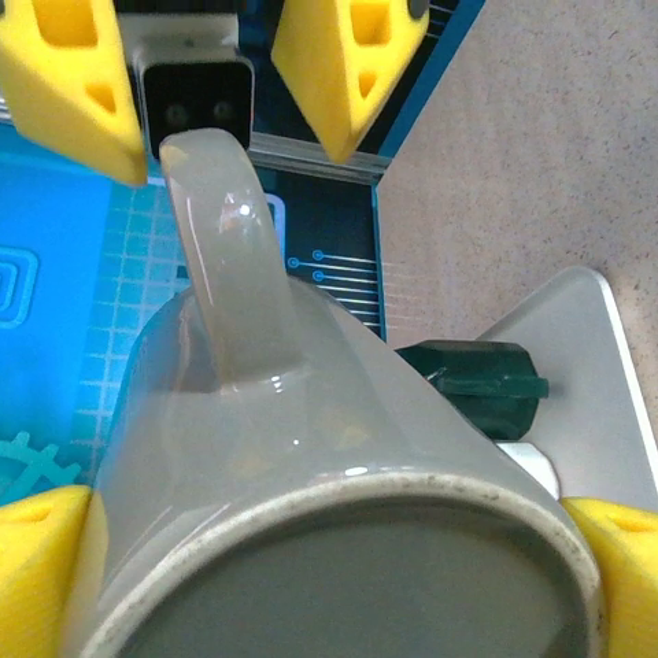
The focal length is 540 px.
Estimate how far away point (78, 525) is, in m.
0.083
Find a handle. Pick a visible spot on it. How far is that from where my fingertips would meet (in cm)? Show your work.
Where the fingertips would meet: pixel (330, 524), depth ≈ 9.3 cm
Handle: pixel (218, 199), depth ≈ 7.7 cm
Ahead = object depth − fingertip depth = 7.7 − 9.3 = -1.6 cm
Right of the fingertips ≈ -1.6 cm
Down from the fingertips ≈ -5.3 cm
Straight-line distance = √(ahead² + right² + down²) = √((-1.6)² + (-1.6)² + (-5.3)²) = 5.8 cm
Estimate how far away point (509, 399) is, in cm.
41.5
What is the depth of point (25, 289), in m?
0.696
